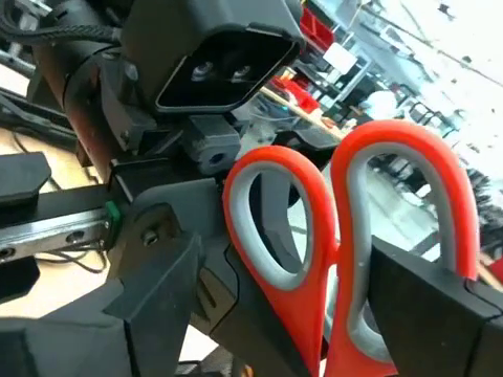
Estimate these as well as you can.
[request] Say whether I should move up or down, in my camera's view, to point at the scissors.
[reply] Down, in the camera frame.
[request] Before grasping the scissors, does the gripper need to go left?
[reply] no
